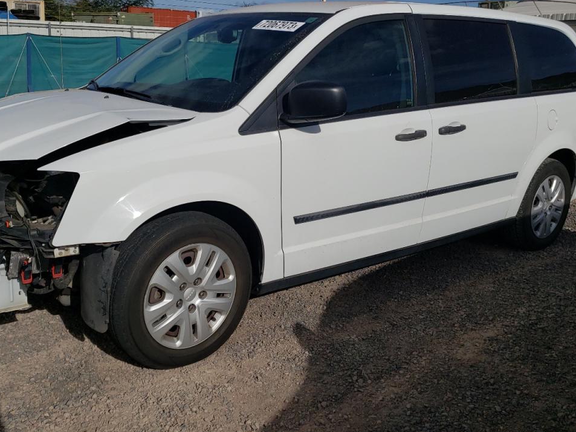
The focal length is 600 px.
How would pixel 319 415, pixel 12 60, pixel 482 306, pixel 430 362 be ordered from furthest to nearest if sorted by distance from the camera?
pixel 12 60 > pixel 482 306 > pixel 430 362 > pixel 319 415

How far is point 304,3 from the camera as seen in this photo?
4032 millimetres

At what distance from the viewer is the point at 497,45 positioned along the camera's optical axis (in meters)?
4.51

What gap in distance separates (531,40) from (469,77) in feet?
3.06

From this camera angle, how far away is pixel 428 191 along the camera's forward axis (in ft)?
13.3

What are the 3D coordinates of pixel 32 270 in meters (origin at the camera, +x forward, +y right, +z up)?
(2.80, -1.20, -0.26)

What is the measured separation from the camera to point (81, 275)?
2.98 meters

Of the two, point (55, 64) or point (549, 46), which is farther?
point (55, 64)

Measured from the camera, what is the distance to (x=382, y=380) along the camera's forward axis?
126 inches

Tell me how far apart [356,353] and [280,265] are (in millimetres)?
660

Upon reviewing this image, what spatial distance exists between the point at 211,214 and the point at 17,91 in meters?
13.6

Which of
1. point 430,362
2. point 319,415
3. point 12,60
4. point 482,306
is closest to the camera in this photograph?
point 319,415

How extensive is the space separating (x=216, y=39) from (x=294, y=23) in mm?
676

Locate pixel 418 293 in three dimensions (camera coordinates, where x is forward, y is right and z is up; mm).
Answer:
(4340, 928, -549)

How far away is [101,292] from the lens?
2.88 meters

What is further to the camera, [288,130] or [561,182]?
[561,182]

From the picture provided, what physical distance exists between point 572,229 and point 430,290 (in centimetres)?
237

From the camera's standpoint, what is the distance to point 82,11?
2323 inches

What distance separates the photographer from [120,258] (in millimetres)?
2875

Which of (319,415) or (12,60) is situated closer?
(319,415)

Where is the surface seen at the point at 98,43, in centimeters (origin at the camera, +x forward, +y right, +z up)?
(1612, -522, 474)

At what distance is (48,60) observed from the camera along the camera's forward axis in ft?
50.1

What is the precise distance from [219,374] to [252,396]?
271mm
